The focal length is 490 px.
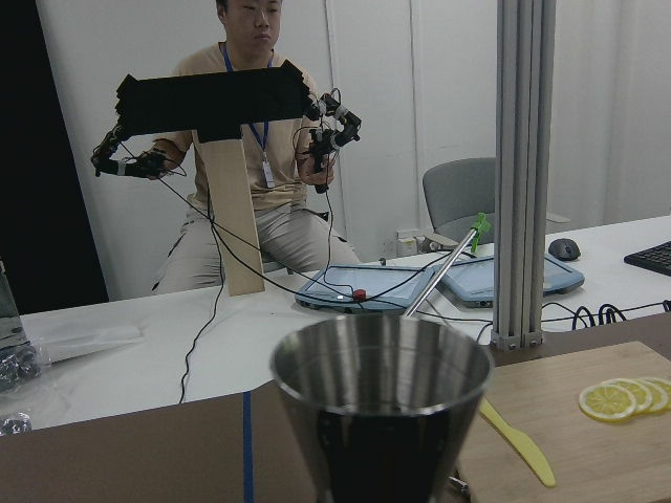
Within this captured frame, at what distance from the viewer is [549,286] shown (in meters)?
1.073

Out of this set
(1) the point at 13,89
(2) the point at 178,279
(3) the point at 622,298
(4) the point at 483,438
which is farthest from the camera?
(1) the point at 13,89

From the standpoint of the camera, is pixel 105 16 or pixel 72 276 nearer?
pixel 105 16

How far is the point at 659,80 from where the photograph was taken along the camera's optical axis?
85.78 inches

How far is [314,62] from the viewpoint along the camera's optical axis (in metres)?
2.380

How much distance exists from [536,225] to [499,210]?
0.056m

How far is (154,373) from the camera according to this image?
942mm

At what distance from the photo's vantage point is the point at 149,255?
2.476 meters

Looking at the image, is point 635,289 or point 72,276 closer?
point 635,289

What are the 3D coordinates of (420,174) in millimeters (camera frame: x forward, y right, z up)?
(2668, 464, 437)

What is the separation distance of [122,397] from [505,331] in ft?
2.190

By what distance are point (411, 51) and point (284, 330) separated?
1.898 m

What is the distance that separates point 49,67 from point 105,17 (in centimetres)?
33.3

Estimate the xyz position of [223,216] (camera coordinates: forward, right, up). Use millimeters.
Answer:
(1202, -277, 94)

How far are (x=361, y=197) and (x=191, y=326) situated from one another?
1.656m

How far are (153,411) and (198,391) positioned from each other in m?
0.223

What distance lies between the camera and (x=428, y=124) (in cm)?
258.8

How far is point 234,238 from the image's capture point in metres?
1.221

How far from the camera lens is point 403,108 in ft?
8.316

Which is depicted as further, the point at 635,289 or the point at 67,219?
the point at 67,219

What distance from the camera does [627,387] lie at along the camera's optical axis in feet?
1.840

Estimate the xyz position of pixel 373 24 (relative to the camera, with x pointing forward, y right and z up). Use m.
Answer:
(2.379, 0.184, 1.122)

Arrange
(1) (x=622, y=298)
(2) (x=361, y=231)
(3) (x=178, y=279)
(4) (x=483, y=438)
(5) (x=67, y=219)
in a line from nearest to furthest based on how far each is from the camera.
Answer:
(4) (x=483, y=438) < (1) (x=622, y=298) < (3) (x=178, y=279) < (5) (x=67, y=219) < (2) (x=361, y=231)
